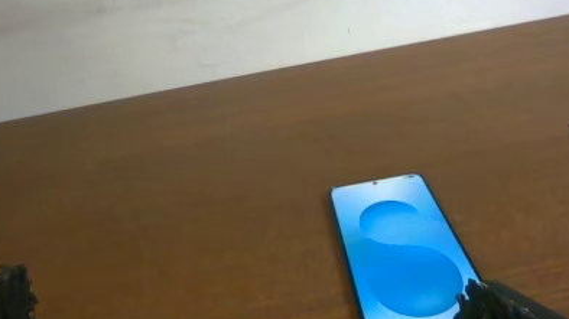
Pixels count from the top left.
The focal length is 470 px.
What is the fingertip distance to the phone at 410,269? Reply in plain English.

Around 0.232 metres, I'd say.

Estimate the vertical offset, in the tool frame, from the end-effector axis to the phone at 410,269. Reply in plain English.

It's 0.136 metres down.

